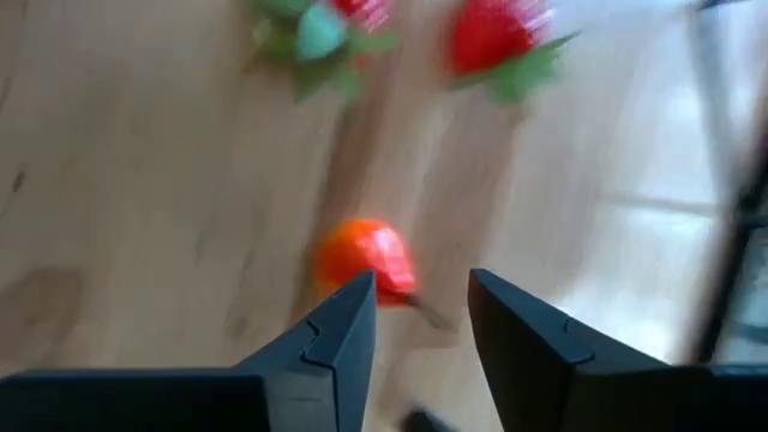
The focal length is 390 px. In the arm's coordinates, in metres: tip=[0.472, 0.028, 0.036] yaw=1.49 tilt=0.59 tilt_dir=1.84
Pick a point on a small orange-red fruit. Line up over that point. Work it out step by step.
Small orange-red fruit: pixel (361, 257)
Spot straight below the gripper: (400, 268)
Gap right in the picture: about -0.011 m
Gap up in the picture: about 0.003 m
Picture right, in the arm's axes = (cos(yaw), sin(yaw)) = (cos(1.49), sin(1.49)) = (0.081, 0.997)
Picture up, in the arm's axes = (-sin(yaw), cos(yaw)) = (-0.997, 0.081)
Move = gap right * picture right + gap up * picture up = -0.011 * (0.081, 0.997) + 0.003 * (-0.997, 0.081) = (-0.004, -0.011) m
Goal = tip + move = (0.472, 0.028) + (-0.004, -0.011) = (0.468, 0.017) m
Distance to move = sqrt((-0.004)^2 + (-0.011)^2) = 0.012 m
Already lined up (within 0.02 m)? 0.012 < 0.02, so yes
